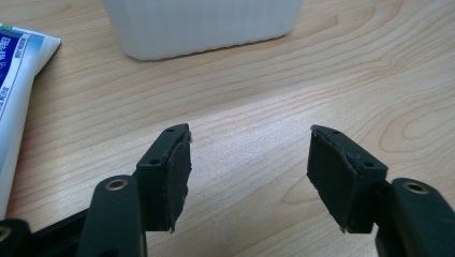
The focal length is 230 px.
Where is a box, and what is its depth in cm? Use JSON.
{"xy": [205, 24], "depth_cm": 15.6}
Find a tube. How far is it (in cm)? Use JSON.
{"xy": [17, 96], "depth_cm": 11.7}
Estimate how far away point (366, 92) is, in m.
0.173
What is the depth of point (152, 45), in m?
0.154
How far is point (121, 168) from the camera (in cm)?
12.5
